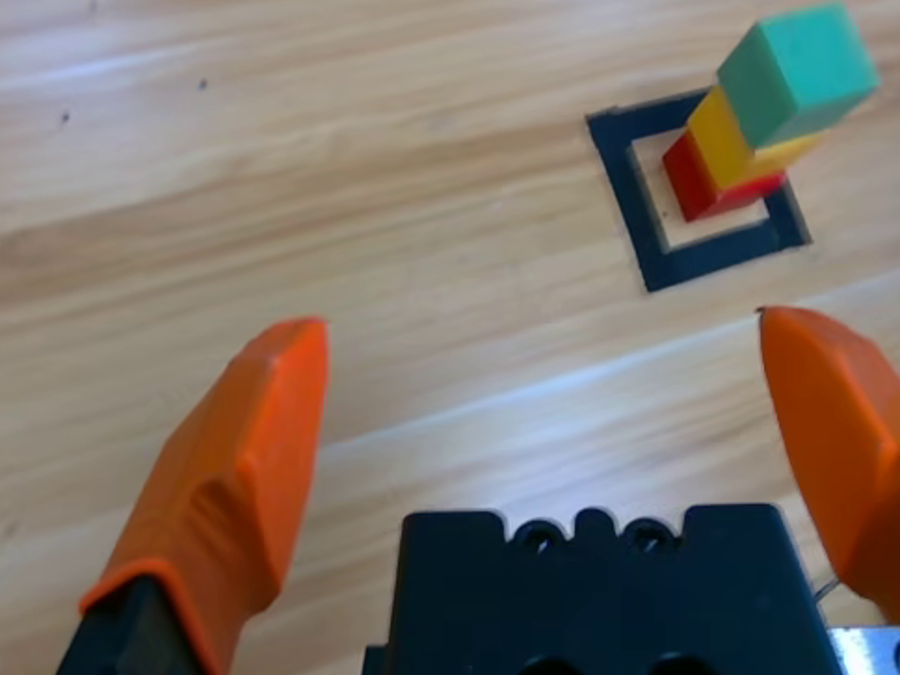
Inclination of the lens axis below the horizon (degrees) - 79 degrees
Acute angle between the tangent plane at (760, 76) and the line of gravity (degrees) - 4 degrees
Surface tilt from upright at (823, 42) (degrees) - 89 degrees
